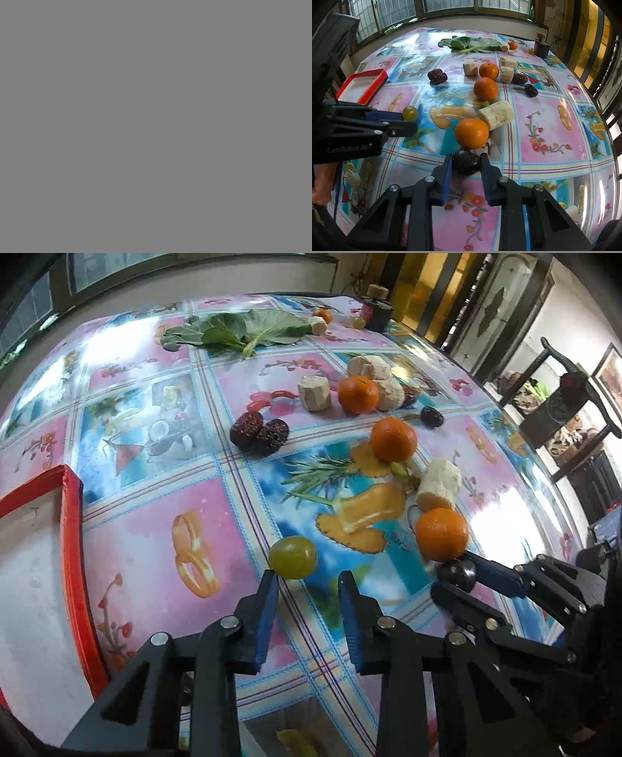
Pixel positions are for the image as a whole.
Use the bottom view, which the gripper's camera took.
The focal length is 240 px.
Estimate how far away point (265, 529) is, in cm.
13.6
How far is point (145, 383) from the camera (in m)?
0.17
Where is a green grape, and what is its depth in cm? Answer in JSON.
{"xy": [293, 556], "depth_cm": 11.4}
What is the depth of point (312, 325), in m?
0.25
